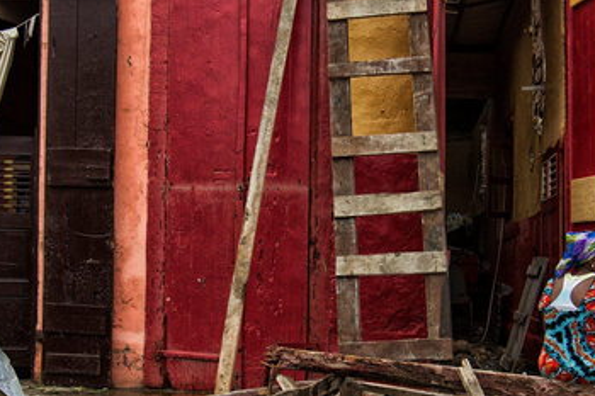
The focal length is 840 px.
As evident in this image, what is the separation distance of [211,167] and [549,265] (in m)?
3.16

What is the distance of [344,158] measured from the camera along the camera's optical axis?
6552mm

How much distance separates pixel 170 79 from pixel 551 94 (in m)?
3.50

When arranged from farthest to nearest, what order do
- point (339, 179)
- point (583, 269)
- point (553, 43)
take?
point (553, 43) > point (339, 179) > point (583, 269)

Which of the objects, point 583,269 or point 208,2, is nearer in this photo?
point 583,269

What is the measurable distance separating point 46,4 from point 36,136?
108 cm

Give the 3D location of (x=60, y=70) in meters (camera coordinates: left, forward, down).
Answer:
(1.90, 7.03, -1.02)

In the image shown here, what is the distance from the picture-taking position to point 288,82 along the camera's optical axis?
6934 mm

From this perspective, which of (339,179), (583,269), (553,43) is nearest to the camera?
(583,269)

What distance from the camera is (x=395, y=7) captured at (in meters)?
6.60

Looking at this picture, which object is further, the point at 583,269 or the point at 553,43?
the point at 553,43

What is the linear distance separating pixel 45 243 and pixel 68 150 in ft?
2.55

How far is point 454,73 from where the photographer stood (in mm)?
12019

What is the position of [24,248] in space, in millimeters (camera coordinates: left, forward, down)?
(2252, 7131, 434)

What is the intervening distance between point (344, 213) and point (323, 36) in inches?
58.9

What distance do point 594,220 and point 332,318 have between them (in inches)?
86.9

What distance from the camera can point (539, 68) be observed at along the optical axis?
27.3ft

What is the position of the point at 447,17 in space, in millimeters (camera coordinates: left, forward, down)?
(-1844, 10341, -2181)

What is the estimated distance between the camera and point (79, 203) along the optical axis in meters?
6.92

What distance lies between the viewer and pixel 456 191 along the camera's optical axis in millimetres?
13868

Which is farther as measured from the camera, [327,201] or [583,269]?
[327,201]

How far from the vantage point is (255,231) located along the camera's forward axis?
671 cm

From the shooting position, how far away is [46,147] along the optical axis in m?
7.00
